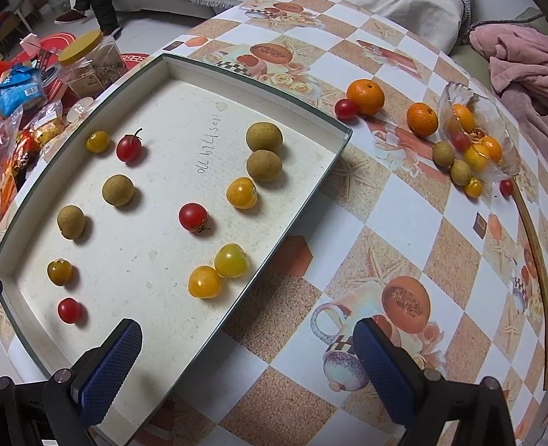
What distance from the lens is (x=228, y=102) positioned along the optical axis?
0.22 m

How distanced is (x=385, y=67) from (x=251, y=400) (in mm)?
393

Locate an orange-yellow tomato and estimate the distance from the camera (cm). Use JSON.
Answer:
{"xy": [241, 192], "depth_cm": 17.0}

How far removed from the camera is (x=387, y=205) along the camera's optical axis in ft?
0.66

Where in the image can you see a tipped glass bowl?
(489, 124)

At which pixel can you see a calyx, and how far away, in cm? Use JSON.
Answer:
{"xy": [201, 228], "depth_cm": 16.9}

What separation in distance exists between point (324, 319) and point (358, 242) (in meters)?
0.06

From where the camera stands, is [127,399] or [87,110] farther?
[87,110]

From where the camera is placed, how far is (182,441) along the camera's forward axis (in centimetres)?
12.9

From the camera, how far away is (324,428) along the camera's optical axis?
141 mm

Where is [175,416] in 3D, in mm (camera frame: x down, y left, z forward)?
(142, 70, 136)

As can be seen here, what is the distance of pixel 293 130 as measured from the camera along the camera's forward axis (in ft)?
0.71

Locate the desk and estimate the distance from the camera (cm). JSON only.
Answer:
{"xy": [397, 235], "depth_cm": 19.4}

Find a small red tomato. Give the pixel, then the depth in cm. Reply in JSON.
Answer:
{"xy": [346, 108], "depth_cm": 21.5}

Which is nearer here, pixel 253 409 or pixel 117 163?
pixel 253 409

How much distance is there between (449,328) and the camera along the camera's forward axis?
0.561ft

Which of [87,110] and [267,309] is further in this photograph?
[87,110]

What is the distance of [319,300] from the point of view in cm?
17.3

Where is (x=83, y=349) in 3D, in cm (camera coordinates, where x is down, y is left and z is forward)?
(9.8, 15.1, 14.0)

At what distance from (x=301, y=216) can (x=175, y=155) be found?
0.12 m

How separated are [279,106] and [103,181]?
16.8cm

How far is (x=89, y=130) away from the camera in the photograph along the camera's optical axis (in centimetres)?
18.3
